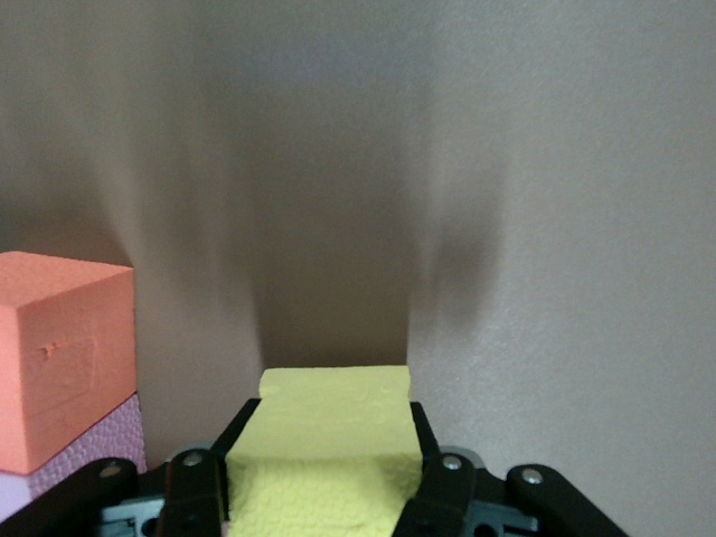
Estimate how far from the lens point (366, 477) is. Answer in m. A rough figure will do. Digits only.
0.12
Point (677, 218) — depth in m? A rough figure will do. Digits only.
0.16
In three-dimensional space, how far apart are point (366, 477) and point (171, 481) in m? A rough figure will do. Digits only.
0.05
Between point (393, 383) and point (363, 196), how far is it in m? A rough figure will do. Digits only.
0.07
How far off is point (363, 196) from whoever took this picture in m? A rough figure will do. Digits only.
0.17
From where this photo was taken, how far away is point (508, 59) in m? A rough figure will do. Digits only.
0.15
